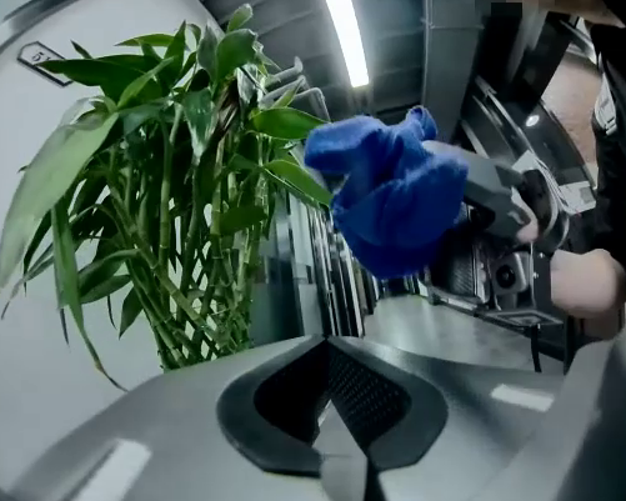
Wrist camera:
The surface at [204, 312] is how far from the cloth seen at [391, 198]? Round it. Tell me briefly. My estimate is 31 cm.
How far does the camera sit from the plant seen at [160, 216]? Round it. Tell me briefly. About 25 cm.
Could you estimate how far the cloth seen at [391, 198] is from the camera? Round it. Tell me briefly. Roughly 9 cm.
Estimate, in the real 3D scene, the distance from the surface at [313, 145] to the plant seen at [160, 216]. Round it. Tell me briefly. Approximately 29 cm.
